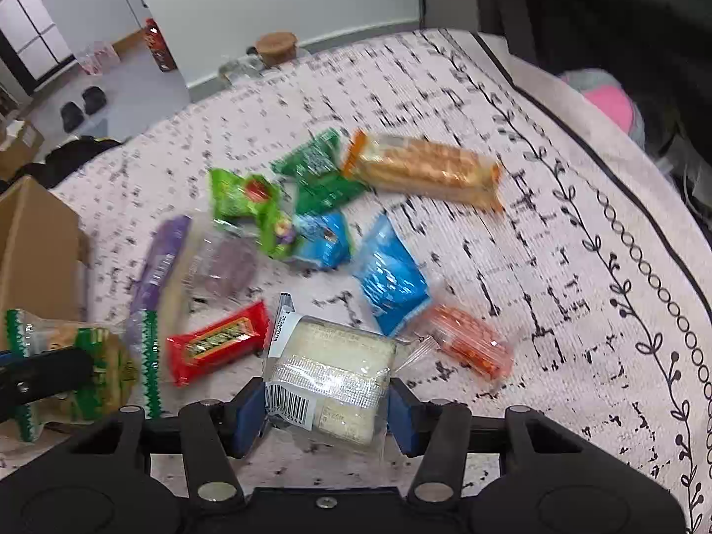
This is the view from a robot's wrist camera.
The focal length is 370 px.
Prompt: Is less or more of the red bar found on the photo's left half than on its right half?
Response: more

Prompt: To move the red bar closer to the middle of the picture, which way would it have to go, left or right?
Response: right

Prompt: Which of the red bar or the long cracker pack survives longer if the picture is cropped downward from its top?
Response: the red bar

Prompt: After applying np.flipud to the image, which would appear lower, the long cracker pack or the red bar?
Response: the long cracker pack

